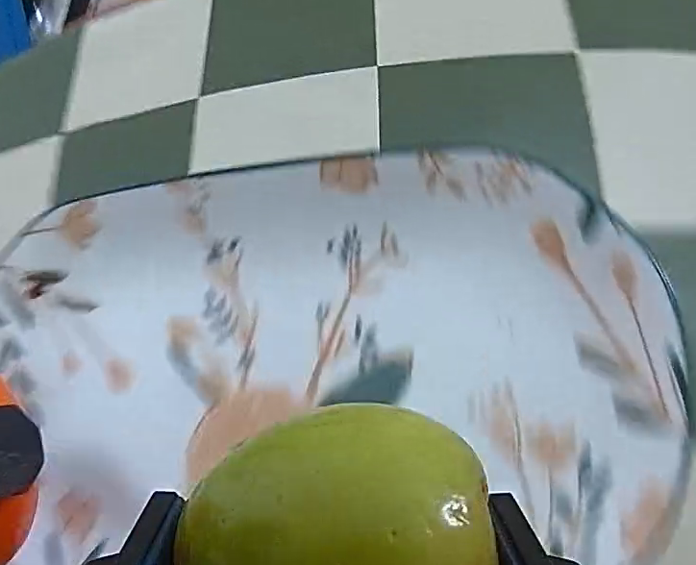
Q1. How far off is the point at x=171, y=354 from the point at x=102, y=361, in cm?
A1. 3.3 cm

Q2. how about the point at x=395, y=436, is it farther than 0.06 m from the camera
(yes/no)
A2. Yes

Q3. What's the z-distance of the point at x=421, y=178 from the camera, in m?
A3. 0.188 m

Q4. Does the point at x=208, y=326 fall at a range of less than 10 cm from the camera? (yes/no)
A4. No

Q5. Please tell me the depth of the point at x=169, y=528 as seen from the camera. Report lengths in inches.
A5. 3.8 in

